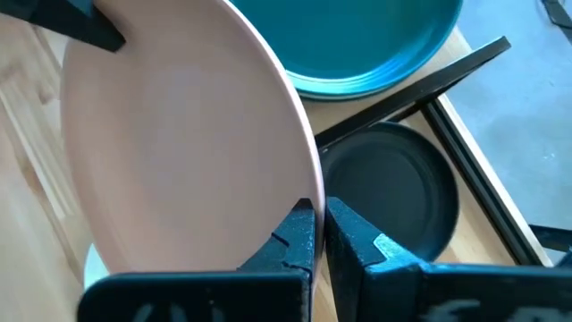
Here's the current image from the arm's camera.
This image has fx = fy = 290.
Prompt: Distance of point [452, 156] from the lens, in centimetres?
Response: 39 centimetres

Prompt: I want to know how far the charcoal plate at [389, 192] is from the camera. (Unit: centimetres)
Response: 39 centimetres

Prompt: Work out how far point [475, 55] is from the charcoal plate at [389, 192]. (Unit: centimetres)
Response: 21 centimetres

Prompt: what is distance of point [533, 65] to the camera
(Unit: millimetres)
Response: 1333 millimetres

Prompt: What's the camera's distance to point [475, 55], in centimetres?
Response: 22 centimetres

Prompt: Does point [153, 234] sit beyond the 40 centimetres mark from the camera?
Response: nope

